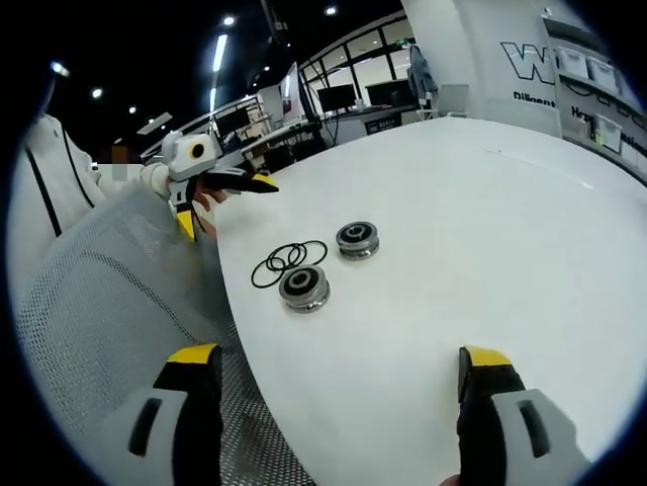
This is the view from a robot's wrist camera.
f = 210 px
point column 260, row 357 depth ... 15 centimeters
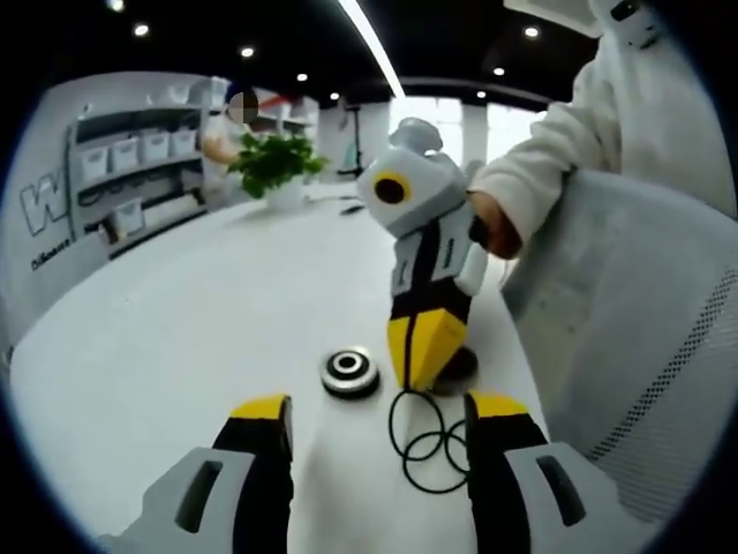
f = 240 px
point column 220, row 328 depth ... 23 centimeters
